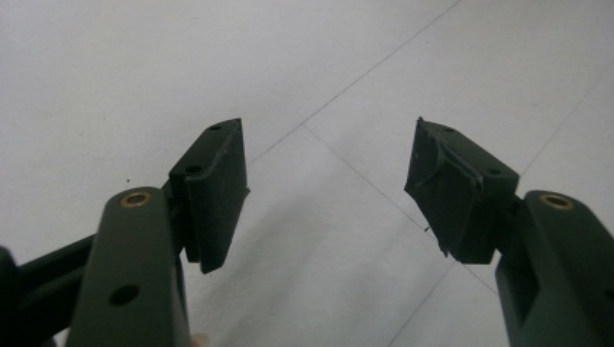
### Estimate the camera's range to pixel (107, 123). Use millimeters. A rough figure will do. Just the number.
153

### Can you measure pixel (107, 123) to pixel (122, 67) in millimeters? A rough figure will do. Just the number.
37

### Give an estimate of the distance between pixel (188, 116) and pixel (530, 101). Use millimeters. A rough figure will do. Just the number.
179

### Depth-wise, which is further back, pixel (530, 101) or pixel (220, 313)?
pixel (530, 101)

